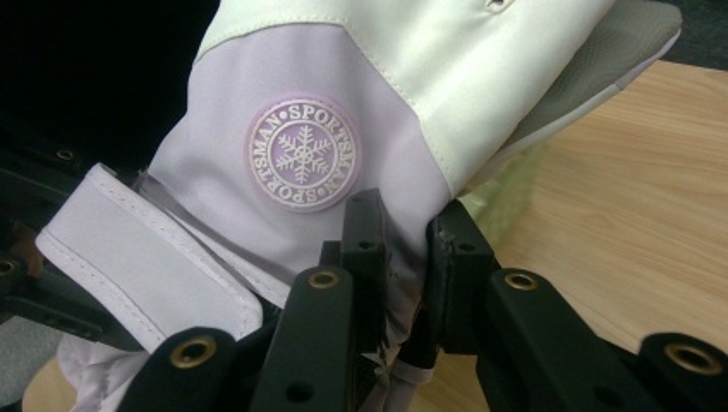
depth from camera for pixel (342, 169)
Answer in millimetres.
approximately 92 mm
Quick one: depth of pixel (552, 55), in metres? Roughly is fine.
approximately 0.09 m
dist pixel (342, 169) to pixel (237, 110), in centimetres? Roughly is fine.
approximately 3 cm
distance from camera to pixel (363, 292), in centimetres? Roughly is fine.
approximately 8 cm
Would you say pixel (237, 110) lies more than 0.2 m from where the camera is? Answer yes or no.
no
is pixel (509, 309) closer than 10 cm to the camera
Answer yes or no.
yes
